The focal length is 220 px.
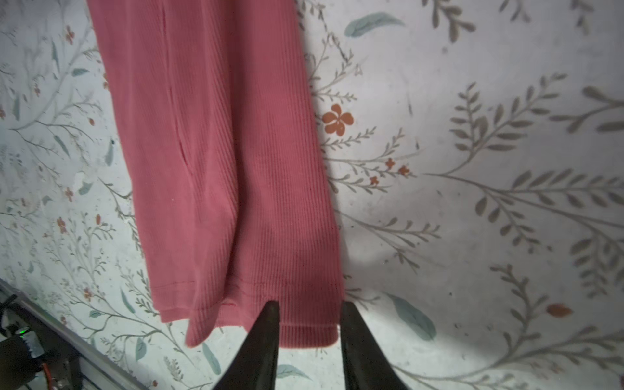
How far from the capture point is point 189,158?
133 mm

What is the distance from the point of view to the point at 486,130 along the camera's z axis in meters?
0.083

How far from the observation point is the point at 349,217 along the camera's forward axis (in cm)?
11.0

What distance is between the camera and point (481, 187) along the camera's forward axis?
8.6cm

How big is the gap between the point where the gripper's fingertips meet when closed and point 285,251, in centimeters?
3.2

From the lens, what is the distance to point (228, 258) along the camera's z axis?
12.3 cm

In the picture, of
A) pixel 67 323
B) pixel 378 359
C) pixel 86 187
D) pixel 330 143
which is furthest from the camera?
pixel 67 323

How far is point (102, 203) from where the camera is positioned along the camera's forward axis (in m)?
0.204

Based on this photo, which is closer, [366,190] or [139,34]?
[366,190]

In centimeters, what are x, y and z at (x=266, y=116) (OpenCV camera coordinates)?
(-2.2, -3.6, 11.4)

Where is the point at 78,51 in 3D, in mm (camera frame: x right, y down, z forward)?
(-197, -111, 186)

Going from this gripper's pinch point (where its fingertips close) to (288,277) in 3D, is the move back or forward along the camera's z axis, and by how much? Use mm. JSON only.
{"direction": "forward", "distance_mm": 19}

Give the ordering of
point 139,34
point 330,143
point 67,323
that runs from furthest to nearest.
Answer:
point 67,323, point 139,34, point 330,143

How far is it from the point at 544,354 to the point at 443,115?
97 mm

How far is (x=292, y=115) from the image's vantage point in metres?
0.106

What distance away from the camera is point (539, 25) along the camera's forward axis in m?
0.074

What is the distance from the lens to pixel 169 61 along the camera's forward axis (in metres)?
0.129

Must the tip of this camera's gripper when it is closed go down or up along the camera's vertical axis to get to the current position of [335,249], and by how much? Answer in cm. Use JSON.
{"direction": "up", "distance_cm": 2.3}

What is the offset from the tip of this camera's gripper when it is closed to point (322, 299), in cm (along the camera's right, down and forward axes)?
(0.6, 0.0, 1.5)

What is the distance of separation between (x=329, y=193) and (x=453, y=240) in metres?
0.057

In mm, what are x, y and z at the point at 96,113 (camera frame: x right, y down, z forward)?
(-184, -63, 188)

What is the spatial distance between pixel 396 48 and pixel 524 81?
1.84 inches

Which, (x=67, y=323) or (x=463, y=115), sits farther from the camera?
(x=67, y=323)

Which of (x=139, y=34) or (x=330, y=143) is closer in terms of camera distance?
(x=330, y=143)

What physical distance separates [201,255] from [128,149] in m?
0.098

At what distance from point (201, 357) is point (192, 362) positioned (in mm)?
14

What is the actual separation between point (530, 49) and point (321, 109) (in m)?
0.078
